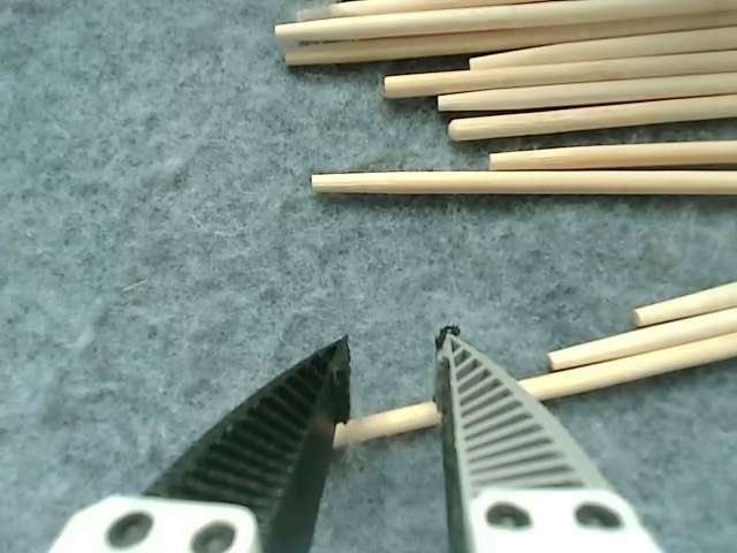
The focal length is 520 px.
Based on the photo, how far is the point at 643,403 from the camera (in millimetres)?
128

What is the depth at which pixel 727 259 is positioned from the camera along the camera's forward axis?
0.13 m

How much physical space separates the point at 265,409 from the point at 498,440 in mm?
43

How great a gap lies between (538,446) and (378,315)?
55 millimetres

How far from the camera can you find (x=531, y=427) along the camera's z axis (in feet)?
0.31

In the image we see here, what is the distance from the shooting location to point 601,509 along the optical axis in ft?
0.25

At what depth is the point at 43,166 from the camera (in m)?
0.14

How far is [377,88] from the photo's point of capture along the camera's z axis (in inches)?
5.52

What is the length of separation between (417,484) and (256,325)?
57mm

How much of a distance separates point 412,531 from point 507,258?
0.07 meters

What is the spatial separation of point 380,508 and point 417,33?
0.394ft

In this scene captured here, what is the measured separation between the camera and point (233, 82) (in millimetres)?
143

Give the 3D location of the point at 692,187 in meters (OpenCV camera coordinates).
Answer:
(0.079, -0.021, 0.127)

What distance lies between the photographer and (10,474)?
13.8 cm

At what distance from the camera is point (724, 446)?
0.13 metres

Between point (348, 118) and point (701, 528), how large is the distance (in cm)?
13.5

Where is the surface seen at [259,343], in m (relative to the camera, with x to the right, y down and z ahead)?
(-0.028, 0.018, 0.136)

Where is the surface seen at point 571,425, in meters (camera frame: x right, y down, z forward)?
(0.050, 0.037, 0.129)
